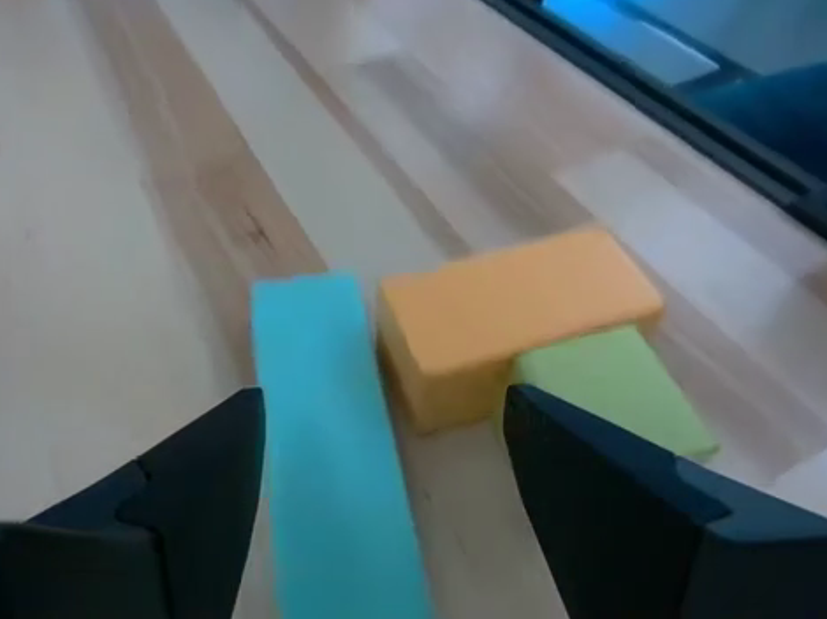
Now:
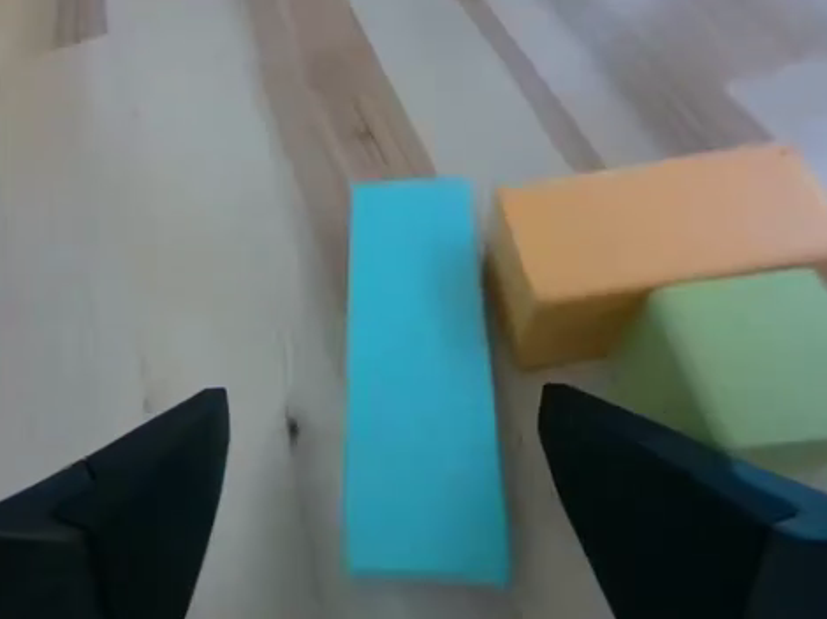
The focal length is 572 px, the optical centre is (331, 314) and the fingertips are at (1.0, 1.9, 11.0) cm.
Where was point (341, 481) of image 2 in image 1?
[267, 567]
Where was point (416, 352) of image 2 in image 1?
[326, 434]
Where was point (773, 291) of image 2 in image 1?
[607, 346]
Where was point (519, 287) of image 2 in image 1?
[409, 365]
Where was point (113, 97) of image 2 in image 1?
[7, 214]
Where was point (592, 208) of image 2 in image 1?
[461, 291]
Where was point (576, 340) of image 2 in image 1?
[461, 405]
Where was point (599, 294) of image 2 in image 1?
[475, 363]
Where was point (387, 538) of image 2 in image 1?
[318, 614]
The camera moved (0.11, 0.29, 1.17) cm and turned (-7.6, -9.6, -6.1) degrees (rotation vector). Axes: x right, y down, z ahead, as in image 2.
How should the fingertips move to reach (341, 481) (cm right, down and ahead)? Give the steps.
Same point in image 1: (267, 567)
Lens distortion: small
Corrected for the turn = (267, 567) rotated by (7.6, 9.6, 6.1) degrees = (343, 477)
Shift in y = 477 - 481 = -4 px, too small to triangulate
Depth by eye ≈ 12.1 cm
Right of the camera = (x - centre x) · depth / focal length = (341 - 331) · 12.1 / 572 = 0.2 cm
Down from the camera = (y - centre y) · depth / focal length = (481 - 314) · 12.1 / 572 = 3.5 cm
Offset = (right, down, depth) - fingertips = (0.2, 3.5, 12.1) - (1.0, 1.9, 11.0) = (-0.8, 1.6, 1.1) cm
Between the fingers? no
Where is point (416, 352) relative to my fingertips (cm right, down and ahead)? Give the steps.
Same point in image 1: (326, 434)
Lens distortion: small
Corrected for the turn = (326, 434) rotated by (7.6, 9.6, 6.1) degrees = (413, 361)
Shift in y = 361 - 352 = 9 px, too small to triangulate
Depth by eye ≈ 11.8 cm
Right of the camera = (x - centre x) · depth / focal length = (416 - 331) · 11.8 / 572 = 1.8 cm
Down from the camera = (y - centre y) · depth / focal length = (352 - 314) · 11.8 / 572 = 0.8 cm
Offset = (right, down, depth) - fingertips = (1.8, 0.8, 11.8) - (1.0, 1.9, 11.0) = (0.8, -1.1, 0.8) cm
Between the fingers? maybe
